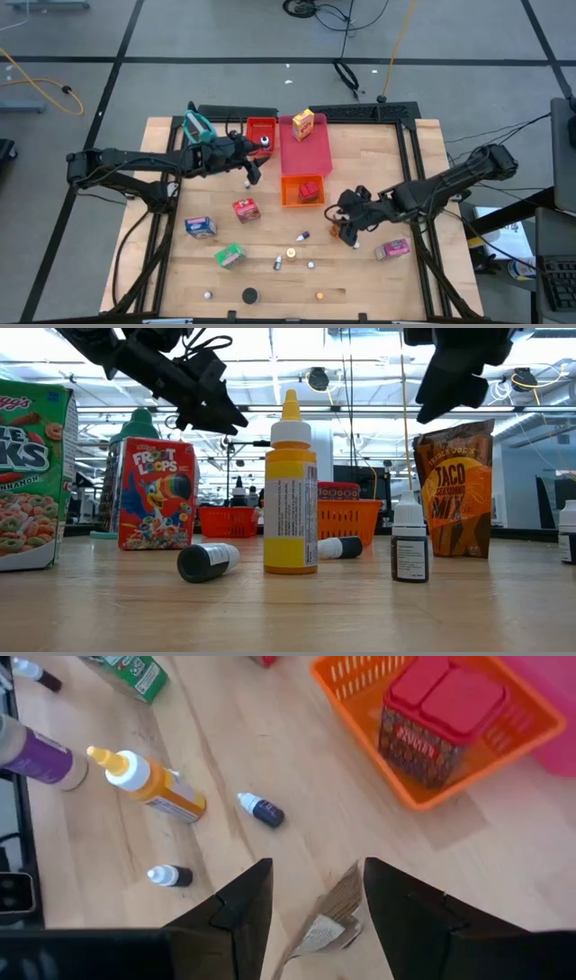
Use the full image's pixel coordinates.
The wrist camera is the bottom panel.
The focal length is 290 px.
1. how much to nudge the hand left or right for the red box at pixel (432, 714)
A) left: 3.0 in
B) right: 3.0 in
B)
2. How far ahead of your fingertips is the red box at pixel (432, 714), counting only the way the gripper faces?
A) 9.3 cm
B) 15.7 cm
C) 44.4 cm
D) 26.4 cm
A)
